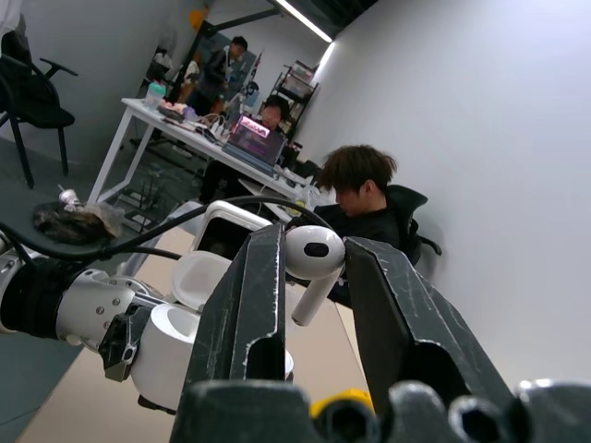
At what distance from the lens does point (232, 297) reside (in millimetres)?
67

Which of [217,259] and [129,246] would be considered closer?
[217,259]

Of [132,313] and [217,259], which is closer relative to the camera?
[217,259]

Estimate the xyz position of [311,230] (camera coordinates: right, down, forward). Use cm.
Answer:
(0.6, 0.3, 10.8)

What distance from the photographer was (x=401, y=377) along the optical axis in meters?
0.064

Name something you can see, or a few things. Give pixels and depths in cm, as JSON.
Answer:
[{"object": "open white case", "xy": [190, 313], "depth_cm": 21.3}]

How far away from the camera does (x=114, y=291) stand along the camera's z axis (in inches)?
10.42

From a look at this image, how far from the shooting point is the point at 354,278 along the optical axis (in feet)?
0.305

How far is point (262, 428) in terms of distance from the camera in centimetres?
4.4

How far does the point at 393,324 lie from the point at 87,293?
265 millimetres

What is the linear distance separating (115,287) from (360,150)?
1.027 m

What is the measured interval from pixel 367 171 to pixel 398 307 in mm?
1141

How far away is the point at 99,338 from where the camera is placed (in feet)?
0.861

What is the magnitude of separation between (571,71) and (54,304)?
1.308 m

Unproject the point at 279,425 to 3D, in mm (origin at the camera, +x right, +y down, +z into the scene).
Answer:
(-2, 25, 44)

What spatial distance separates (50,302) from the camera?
0.265 metres

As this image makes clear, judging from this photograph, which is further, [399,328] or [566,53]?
[566,53]

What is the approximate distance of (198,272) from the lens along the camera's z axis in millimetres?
209
